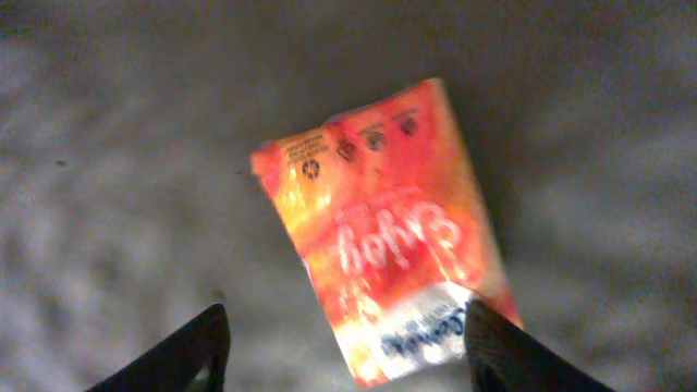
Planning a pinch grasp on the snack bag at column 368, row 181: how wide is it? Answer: 0.047 m.
